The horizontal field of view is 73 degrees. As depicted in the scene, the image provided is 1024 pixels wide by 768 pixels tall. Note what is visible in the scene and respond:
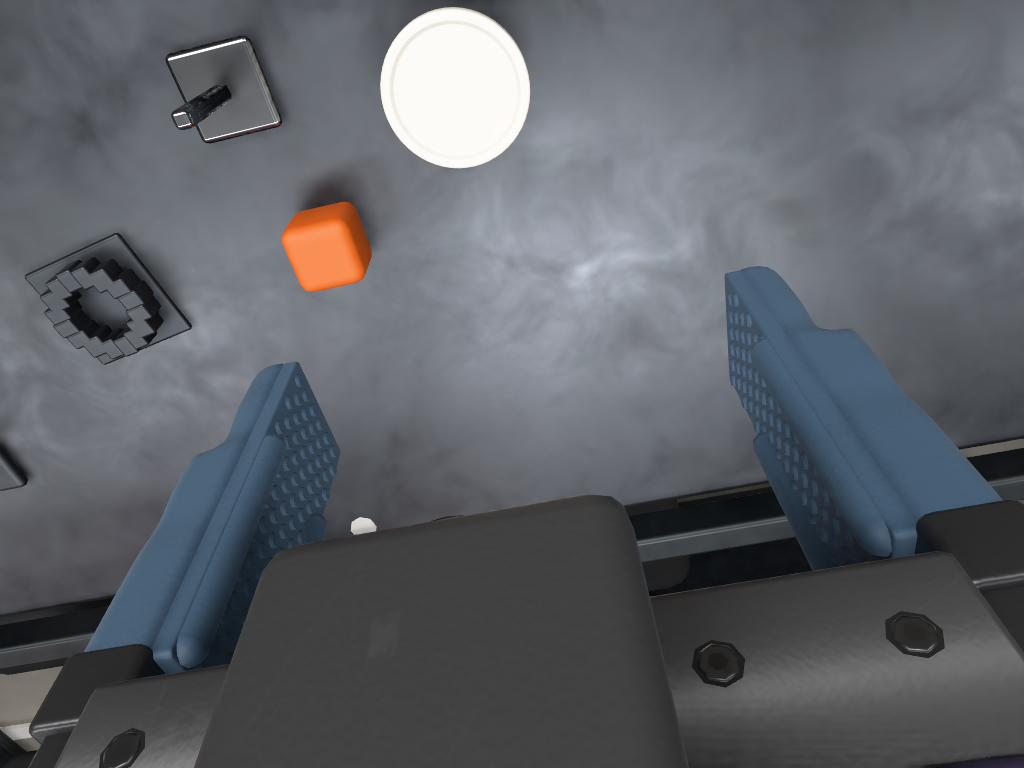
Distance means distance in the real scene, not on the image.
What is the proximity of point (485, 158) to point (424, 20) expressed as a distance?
0.075 metres

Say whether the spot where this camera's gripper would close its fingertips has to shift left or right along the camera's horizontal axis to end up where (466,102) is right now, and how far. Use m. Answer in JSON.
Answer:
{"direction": "left", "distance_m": 0.026}

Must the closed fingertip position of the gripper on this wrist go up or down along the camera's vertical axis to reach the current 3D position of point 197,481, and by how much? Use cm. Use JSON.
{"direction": "down", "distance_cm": 2.1}

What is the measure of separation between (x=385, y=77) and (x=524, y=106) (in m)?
0.075

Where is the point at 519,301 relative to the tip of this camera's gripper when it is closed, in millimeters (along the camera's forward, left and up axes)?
(338, -4, 56)

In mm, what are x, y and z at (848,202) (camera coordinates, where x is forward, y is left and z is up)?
(460, -225, 122)

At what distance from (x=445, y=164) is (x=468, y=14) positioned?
3.03 inches

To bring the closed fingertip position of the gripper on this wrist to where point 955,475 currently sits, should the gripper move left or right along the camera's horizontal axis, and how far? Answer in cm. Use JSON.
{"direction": "right", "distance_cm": 5.6}

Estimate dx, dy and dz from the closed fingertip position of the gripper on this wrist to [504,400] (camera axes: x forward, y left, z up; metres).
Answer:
(0.387, 0.007, -0.017)

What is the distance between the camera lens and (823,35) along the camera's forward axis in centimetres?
40.3

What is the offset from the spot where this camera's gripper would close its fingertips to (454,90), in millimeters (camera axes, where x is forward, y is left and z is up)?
(211, 32, 154)

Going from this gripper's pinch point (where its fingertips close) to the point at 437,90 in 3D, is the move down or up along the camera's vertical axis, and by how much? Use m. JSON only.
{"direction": "up", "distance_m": 0.154}

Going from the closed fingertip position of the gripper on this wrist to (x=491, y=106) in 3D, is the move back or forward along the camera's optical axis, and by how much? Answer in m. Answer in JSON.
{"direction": "forward", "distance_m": 0.216}

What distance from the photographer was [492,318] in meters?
0.503

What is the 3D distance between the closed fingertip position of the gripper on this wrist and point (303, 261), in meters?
0.308

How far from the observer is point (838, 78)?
1.365ft

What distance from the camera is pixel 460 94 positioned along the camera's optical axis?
37.1 cm

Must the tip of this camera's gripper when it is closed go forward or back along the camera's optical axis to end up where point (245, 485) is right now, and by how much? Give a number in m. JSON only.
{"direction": "back", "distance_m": 0.037}

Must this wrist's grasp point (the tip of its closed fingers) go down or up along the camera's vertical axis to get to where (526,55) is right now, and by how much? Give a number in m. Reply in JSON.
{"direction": "up", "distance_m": 0.190}

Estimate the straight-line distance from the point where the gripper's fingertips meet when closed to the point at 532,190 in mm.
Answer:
317
